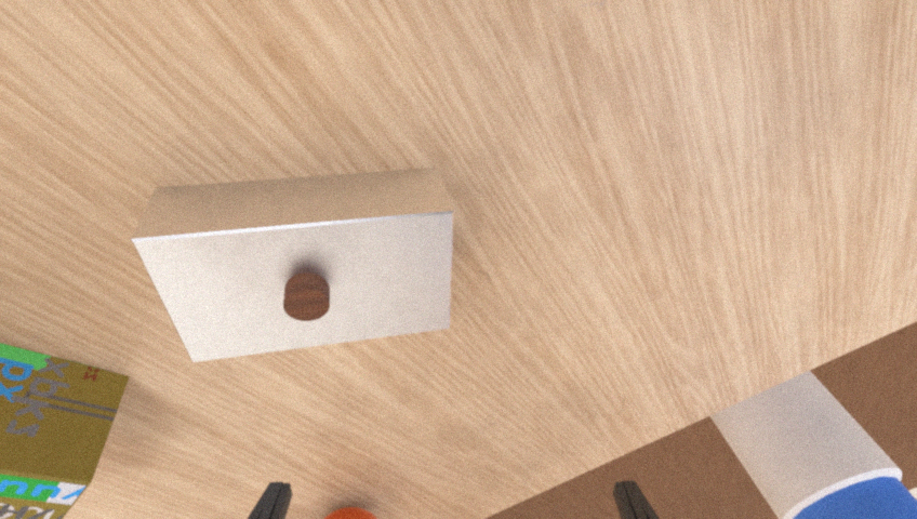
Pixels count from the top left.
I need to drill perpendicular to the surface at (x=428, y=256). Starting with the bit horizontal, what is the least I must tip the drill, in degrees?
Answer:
90 deg.
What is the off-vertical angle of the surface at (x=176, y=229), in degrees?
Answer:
1 deg.
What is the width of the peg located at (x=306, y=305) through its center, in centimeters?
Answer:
1.1cm.
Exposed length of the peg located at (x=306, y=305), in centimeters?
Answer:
0.6cm.
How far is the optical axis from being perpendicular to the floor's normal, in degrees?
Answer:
48 deg.
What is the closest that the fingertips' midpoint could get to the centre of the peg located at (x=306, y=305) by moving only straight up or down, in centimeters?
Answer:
4.2cm.
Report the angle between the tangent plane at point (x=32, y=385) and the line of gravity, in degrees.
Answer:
0 deg.
